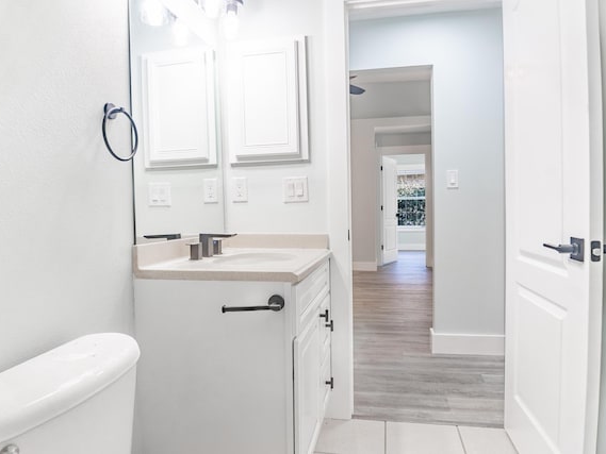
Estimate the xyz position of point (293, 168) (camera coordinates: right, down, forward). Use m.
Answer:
(-0.05, -0.30, 1.96)

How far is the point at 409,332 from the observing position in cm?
317

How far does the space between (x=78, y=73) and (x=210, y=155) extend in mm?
895

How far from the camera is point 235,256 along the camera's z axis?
70.9 inches

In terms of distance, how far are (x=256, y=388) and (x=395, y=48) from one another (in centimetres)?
244

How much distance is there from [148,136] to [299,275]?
2.77ft

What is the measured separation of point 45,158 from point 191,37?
1100 millimetres

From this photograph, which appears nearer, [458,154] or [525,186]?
[525,186]

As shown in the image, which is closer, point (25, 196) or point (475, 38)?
point (25, 196)

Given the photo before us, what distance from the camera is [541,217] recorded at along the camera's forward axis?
1413mm

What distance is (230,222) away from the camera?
6.67 ft

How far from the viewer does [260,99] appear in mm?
1974

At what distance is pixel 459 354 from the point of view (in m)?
2.68

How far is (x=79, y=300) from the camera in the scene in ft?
3.60

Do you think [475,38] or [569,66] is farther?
[475,38]

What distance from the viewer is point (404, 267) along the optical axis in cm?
658

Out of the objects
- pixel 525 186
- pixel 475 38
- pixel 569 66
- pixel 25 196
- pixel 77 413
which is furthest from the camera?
pixel 475 38

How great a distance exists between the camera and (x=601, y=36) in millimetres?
1173

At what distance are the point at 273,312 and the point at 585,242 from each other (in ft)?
3.11

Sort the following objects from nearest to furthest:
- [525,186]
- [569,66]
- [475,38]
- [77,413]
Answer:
[77,413] → [569,66] → [525,186] → [475,38]

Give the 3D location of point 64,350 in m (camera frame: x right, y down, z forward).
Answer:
(-0.56, 0.29, 0.90)

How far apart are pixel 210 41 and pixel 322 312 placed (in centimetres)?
145

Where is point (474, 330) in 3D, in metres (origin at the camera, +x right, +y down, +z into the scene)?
(1.21, 0.73, 2.69)
